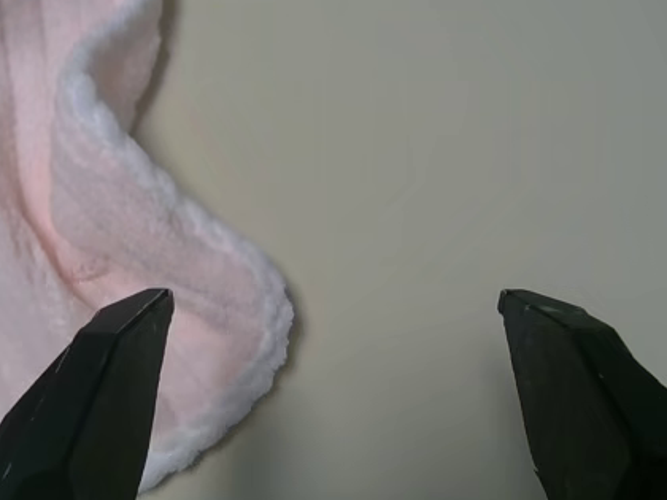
(1) I'd like the distance from the camera to the spot at pixel x=69, y=118.
Solution: 175 millimeters
(2) From this vantage point, how far off is the spot at pixel x=172, y=356?
Solution: 180 millimeters
(3) What distance is the spot at pixel x=258, y=367 from the camera at?
Solution: 182 millimeters
(4) please estimate depth for the spot at pixel x=397, y=273
Solution: 202 millimeters
